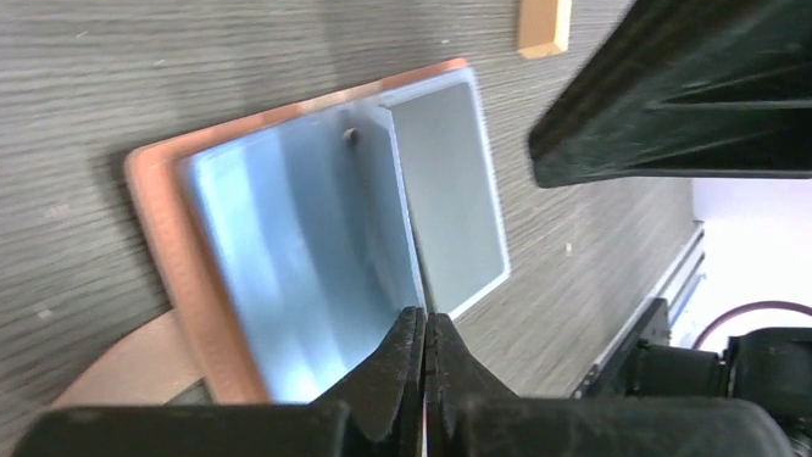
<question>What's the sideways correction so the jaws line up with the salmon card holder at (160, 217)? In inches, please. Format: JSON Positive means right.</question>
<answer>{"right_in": -2.5}</answer>
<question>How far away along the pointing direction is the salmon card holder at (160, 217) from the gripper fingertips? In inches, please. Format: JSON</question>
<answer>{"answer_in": 0.3}</answer>
